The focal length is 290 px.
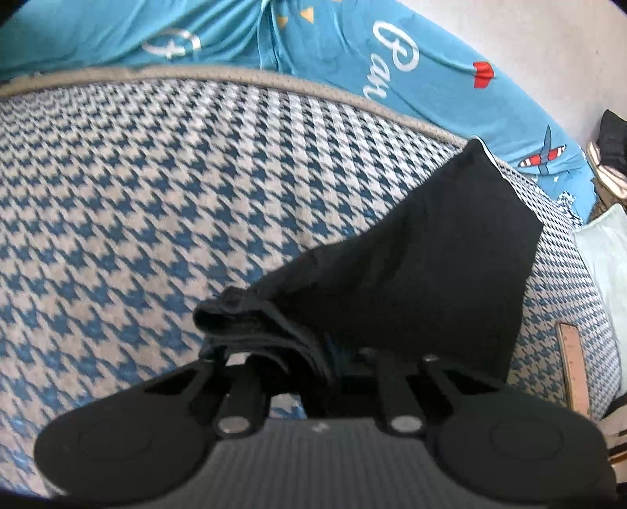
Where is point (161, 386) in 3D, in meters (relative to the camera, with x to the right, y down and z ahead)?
(-0.045, 0.033, 0.070)

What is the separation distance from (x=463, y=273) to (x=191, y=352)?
0.783ft

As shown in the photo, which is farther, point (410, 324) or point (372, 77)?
point (372, 77)

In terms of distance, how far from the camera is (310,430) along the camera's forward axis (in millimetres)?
56

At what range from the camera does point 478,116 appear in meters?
0.409

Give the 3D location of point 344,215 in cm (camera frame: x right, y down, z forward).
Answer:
(2.0, -4.5, 23.9)

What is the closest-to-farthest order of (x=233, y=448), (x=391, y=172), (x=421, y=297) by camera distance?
(x=233, y=448) < (x=421, y=297) < (x=391, y=172)

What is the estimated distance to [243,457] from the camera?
0.047 metres

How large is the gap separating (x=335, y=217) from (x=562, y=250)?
0.509 meters

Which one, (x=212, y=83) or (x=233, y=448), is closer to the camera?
(x=233, y=448)

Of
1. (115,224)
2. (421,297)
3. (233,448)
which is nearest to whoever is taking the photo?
(233,448)

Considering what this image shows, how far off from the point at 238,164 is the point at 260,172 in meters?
0.020

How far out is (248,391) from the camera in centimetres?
7.0

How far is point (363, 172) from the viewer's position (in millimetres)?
274

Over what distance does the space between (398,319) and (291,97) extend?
10.71 inches

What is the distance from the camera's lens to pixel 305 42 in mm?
282

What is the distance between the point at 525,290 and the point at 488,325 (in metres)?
0.118

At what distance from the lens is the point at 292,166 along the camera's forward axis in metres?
0.241

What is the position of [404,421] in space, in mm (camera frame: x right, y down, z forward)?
(19, 34, 57)

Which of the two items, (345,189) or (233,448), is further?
(345,189)

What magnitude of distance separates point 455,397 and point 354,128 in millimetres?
313

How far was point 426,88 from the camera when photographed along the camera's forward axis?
0.358 meters

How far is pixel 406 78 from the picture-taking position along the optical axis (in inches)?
13.51
